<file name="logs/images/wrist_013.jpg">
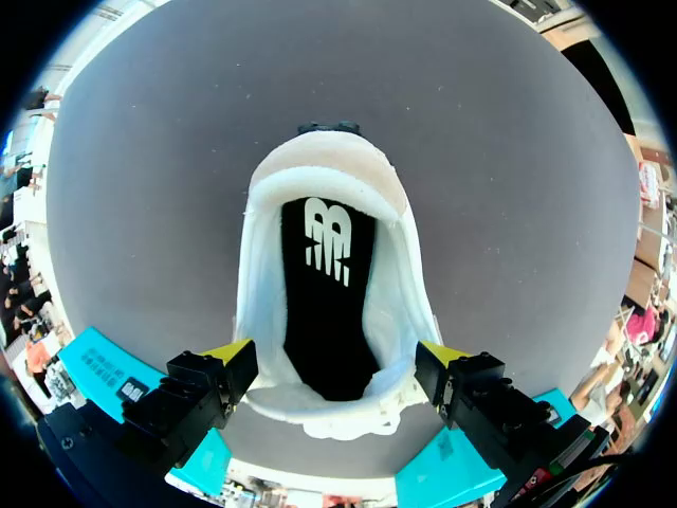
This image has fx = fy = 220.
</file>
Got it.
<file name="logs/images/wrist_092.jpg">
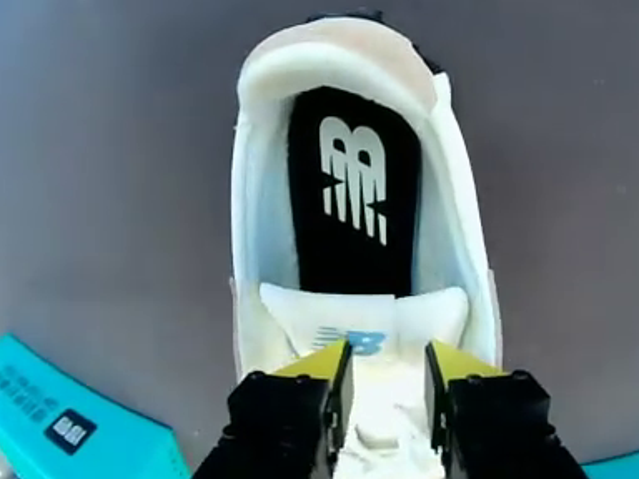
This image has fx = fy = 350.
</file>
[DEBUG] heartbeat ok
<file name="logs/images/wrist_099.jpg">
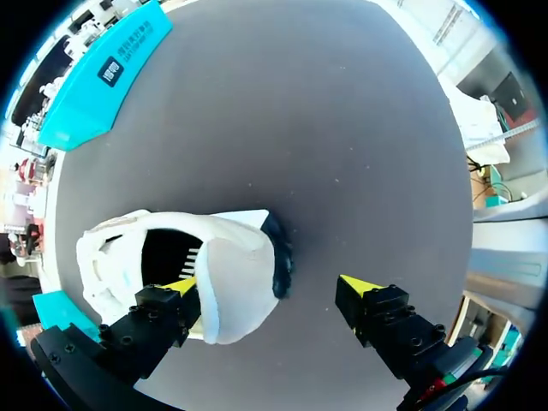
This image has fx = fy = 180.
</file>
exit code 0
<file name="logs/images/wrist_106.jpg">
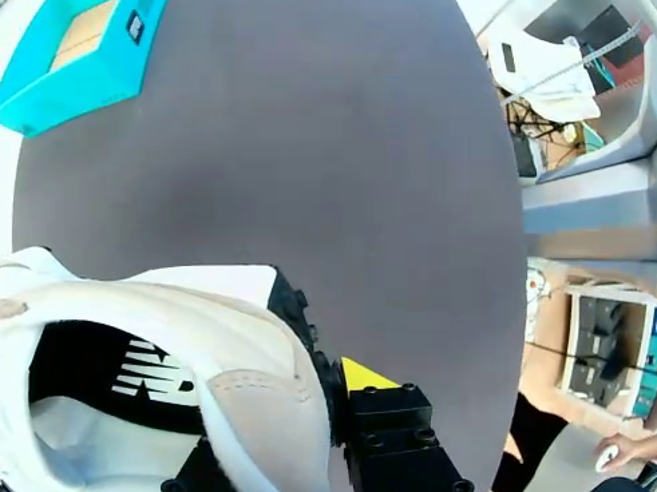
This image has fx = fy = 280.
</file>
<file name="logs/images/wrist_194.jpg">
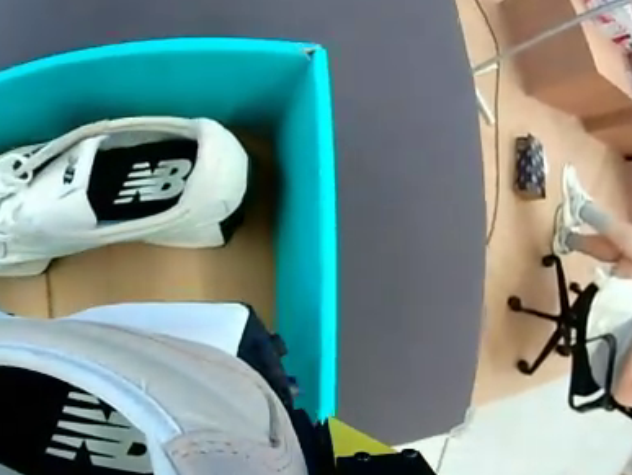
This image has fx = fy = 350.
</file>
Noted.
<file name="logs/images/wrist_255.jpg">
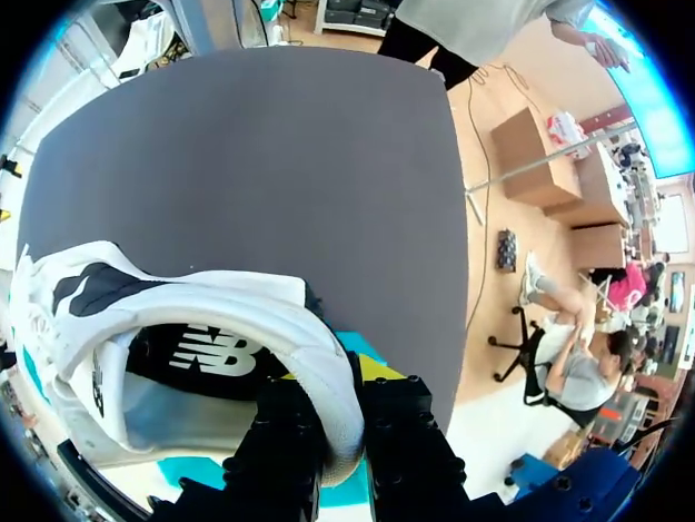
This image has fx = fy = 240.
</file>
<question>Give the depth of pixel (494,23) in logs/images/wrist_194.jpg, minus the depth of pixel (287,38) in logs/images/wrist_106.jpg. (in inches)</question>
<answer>38</answer>
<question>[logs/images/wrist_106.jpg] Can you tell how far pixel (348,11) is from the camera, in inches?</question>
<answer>15</answer>
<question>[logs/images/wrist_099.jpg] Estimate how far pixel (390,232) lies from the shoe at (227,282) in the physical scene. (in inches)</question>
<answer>7</answer>
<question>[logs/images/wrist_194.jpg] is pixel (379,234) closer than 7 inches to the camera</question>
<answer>no</answer>
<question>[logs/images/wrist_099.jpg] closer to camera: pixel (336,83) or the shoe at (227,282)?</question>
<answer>shoe at (227,282)</answer>
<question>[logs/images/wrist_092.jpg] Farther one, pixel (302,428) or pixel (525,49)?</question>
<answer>pixel (525,49)</answer>
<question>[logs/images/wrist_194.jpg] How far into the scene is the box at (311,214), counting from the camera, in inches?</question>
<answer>7</answer>
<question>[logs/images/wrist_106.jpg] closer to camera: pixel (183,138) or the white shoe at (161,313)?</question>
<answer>white shoe at (161,313)</answer>
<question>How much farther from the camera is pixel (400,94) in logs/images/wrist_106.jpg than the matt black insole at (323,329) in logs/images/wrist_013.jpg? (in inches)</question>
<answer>9</answer>
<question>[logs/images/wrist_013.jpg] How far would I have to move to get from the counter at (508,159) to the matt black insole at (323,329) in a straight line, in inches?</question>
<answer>9</answer>
